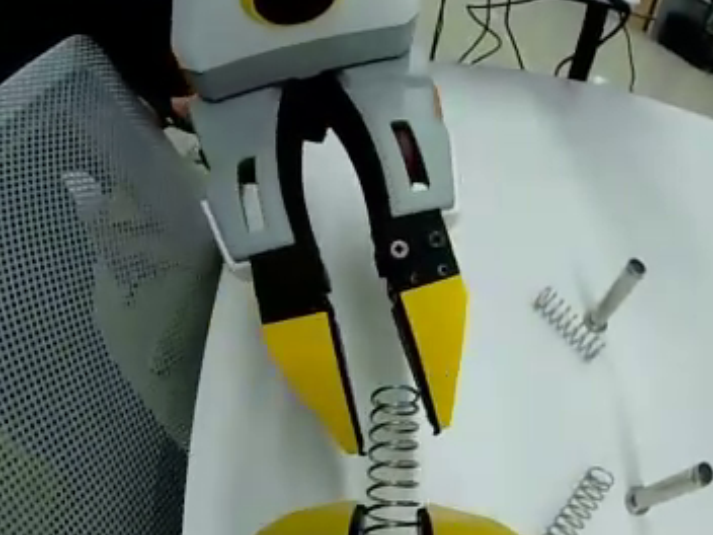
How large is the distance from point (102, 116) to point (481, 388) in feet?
0.843

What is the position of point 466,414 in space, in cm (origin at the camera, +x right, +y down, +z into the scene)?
(5.6, 7.4, 20.4)

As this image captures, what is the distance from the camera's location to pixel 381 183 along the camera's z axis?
0.136 m

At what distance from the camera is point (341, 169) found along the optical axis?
33.1 centimetres

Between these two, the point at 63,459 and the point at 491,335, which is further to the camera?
the point at 491,335

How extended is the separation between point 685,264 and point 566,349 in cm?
16.1

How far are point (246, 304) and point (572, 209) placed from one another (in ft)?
0.826

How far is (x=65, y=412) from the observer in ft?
0.514

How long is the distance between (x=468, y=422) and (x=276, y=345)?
122 mm

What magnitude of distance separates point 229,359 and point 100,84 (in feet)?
0.578

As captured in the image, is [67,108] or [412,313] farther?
[67,108]

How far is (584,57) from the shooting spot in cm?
56.6

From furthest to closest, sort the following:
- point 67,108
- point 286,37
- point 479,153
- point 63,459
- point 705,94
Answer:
1. point 705,94
2. point 479,153
3. point 67,108
4. point 63,459
5. point 286,37

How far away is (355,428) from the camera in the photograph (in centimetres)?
12.6

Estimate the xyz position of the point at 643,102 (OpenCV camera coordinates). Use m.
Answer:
(0.388, -0.244, 0.467)

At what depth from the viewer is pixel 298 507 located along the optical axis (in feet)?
0.572

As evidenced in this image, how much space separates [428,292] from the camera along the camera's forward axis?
0.127 meters

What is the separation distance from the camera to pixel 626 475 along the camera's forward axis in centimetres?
17.6

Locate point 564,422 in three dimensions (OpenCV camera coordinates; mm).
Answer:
(111, 81, 198)

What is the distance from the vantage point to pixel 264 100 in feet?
0.455

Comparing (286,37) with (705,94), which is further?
(705,94)

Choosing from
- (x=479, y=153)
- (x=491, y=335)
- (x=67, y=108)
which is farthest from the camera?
(x=479, y=153)

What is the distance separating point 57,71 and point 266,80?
13.7 cm
